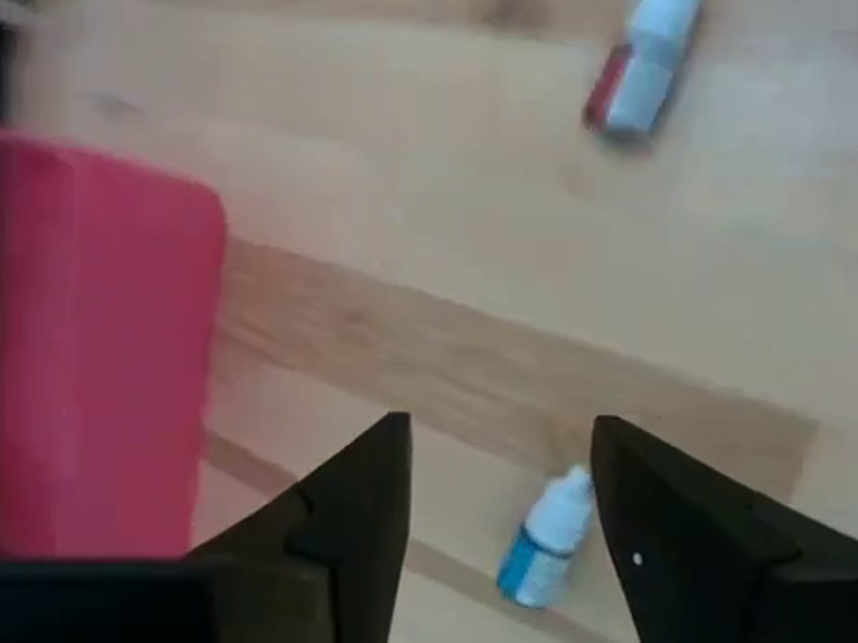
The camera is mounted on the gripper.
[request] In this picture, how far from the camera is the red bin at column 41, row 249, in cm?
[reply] 31.0 centimetres
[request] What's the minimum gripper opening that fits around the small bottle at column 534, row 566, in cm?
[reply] 1.9 centimetres
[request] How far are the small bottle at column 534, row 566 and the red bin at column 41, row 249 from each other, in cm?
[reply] 29.1 centimetres
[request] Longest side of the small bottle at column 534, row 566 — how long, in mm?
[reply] 47 millimetres
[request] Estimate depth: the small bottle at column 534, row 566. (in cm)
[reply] 18.7 centimetres
